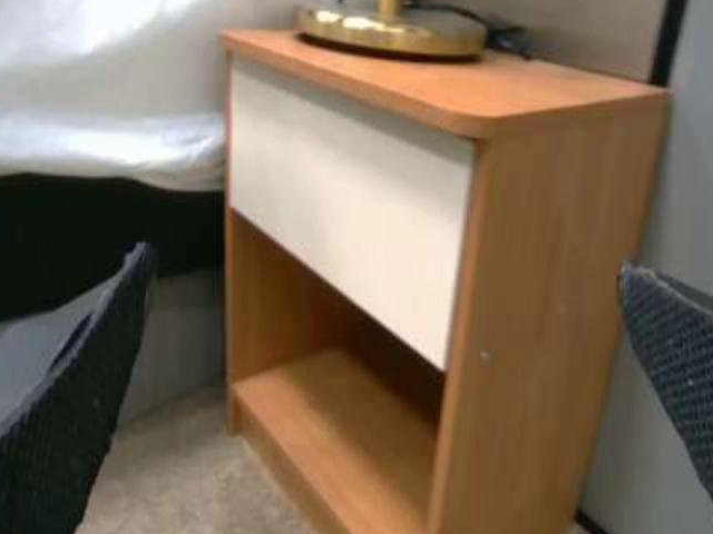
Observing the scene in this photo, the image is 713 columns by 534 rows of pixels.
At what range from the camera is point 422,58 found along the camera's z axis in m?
0.560

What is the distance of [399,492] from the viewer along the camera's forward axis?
612 mm

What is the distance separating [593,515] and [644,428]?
0.119 meters

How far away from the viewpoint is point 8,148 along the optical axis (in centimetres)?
53.3

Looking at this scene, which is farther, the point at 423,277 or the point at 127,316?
the point at 423,277

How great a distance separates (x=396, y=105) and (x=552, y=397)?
273mm

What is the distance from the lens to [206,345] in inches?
32.65

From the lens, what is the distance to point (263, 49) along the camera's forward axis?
21.05 inches

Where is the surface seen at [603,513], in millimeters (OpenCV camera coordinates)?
(295, 222, 648)

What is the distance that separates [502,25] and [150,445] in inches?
24.63

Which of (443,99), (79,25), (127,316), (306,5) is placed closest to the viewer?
(127,316)

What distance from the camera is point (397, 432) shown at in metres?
0.697

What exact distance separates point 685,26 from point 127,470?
744 millimetres

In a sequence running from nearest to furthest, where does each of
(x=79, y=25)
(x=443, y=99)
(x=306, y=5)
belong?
(x=443, y=99) < (x=79, y=25) < (x=306, y=5)

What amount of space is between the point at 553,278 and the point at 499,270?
85 millimetres

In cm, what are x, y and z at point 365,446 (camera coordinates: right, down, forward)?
(1.1, 16.7, 67.1)

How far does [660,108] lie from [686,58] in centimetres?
4.6

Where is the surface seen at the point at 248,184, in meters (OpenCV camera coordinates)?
(-0.124, -0.071, 0.626)

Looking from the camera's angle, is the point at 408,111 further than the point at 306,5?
No

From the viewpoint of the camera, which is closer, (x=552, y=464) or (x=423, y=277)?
(x=423, y=277)

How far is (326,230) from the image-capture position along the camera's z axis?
514mm

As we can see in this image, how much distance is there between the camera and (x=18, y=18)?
524mm

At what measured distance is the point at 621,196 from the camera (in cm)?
51.0
